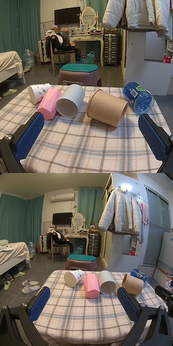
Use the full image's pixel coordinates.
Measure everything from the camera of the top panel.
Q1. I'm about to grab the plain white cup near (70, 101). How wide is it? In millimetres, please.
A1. 66

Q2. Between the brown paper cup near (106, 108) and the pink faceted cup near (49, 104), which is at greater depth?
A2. pink faceted cup

